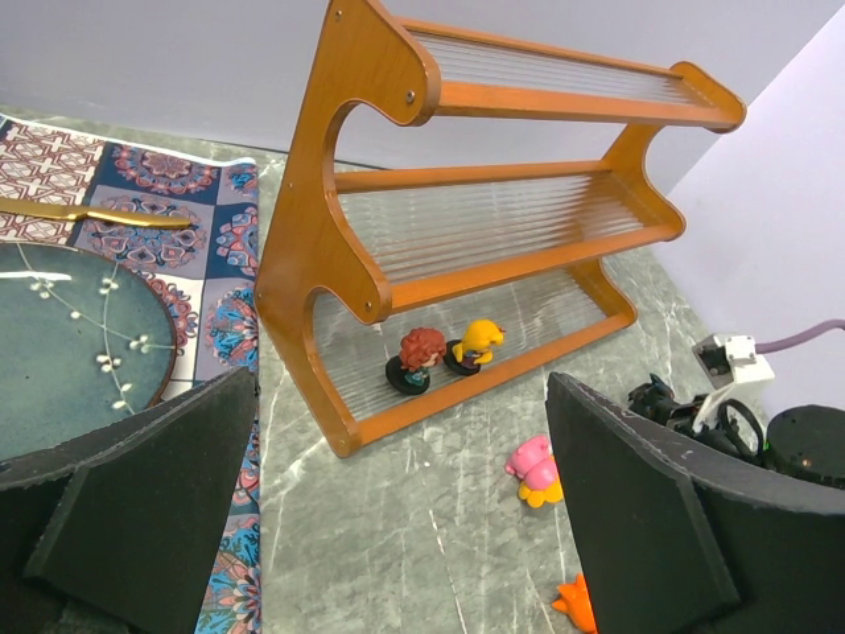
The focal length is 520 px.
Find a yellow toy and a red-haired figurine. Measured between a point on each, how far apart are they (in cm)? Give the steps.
Yellow toy: pixel (465, 357), depth ≈ 53.3 cm
Red-haired figurine: pixel (424, 344), depth ≈ 47.2 cm
Offset in the image plane ≈ 4.6 cm
Depth offset = 53.3 − 47.2 = 6.1 cm
Total distance = √(offset in the image plane² + depth offset²) = √(4.6² + 6.1²) = 7.6 cm
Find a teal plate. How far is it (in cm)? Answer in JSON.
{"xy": [86, 330], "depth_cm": 41.9}
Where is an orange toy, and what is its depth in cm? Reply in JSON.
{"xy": [573, 601], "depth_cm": 42.6}
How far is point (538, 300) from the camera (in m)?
0.715
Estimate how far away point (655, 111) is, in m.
0.449
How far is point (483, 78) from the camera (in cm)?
34.3
